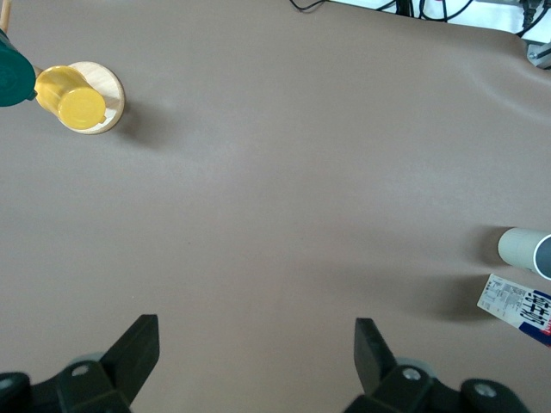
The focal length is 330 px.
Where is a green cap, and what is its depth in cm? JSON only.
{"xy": [18, 77], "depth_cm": 36.2}
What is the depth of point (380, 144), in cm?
63.7
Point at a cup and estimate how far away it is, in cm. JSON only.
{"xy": [525, 249], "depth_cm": 57.9}
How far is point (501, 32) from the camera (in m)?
0.62
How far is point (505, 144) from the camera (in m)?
0.64
